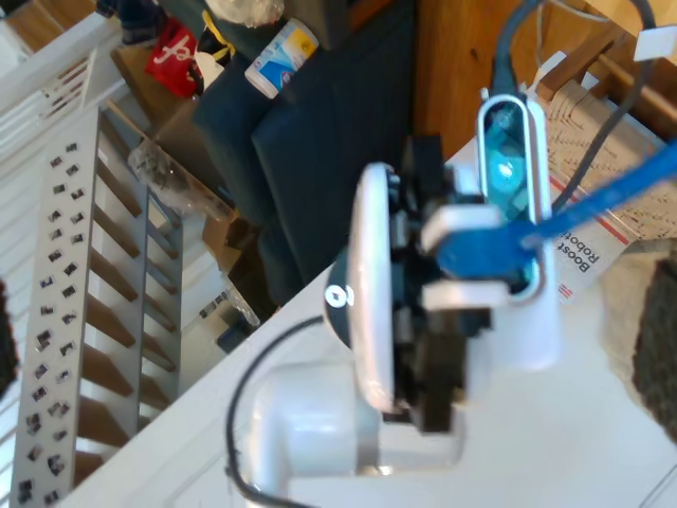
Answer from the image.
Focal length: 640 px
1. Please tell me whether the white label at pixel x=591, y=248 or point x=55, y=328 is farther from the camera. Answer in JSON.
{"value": "point x=55, y=328"}
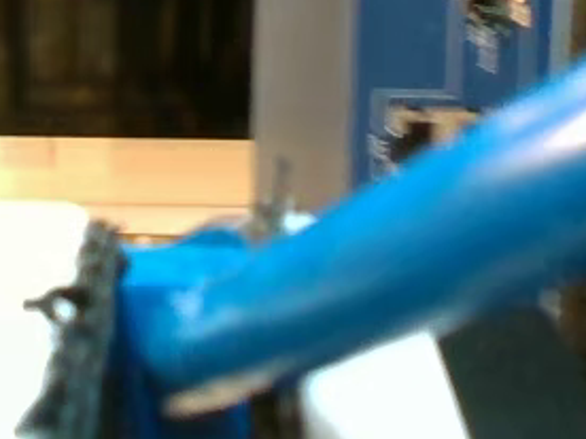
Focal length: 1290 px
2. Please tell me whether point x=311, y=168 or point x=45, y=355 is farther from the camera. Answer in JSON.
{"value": "point x=311, y=168"}
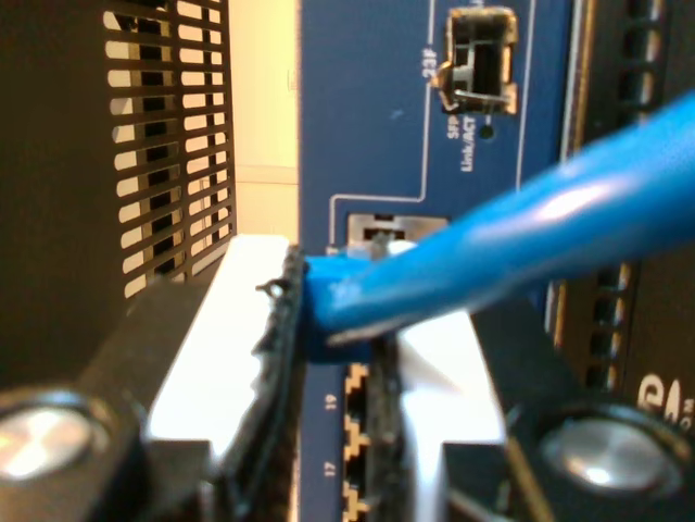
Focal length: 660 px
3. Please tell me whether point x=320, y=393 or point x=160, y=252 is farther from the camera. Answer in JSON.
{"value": "point x=160, y=252"}
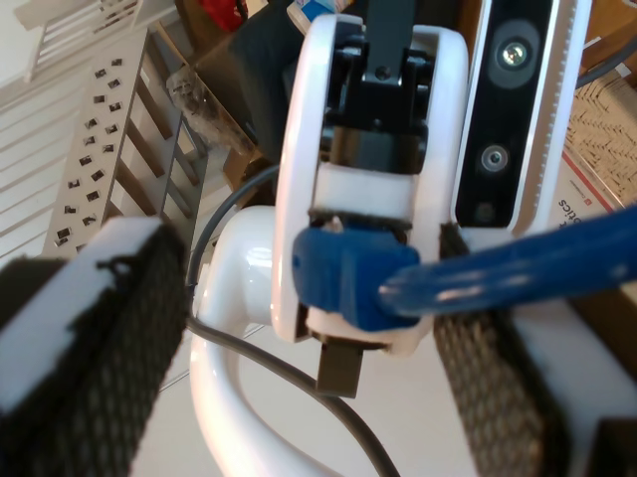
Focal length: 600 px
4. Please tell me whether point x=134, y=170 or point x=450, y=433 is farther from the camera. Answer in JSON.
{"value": "point x=134, y=170"}
